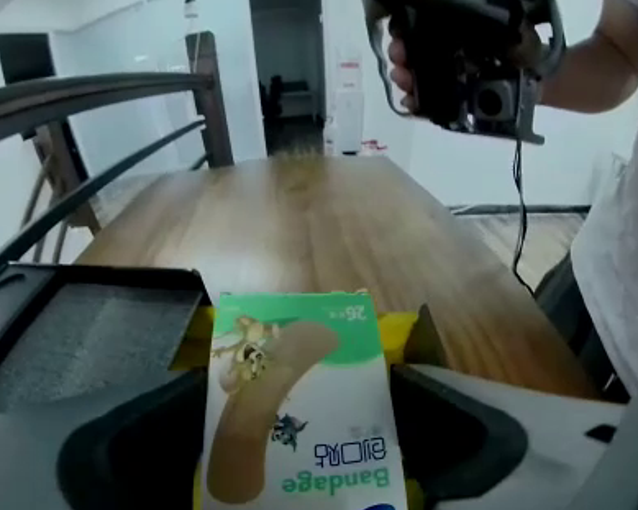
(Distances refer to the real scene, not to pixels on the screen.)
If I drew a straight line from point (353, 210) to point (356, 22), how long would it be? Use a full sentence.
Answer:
A straight line from point (353, 210) to point (356, 22) would be 357.5 cm long.
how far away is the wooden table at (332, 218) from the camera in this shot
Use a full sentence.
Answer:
The wooden table at (332, 218) sits 34.9 cm from the camera.
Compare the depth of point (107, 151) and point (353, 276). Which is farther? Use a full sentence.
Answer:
Comparing point (353, 276) and point (107, 151), the more distant object is point (107, 151).
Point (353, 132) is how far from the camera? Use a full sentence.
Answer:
From the viewpoint of this photo, point (353, 132) is 282.9 cm away.
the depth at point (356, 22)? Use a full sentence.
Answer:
Measured from the camera, point (356, 22) is 243.9 cm away.
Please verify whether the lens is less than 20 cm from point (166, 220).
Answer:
nope
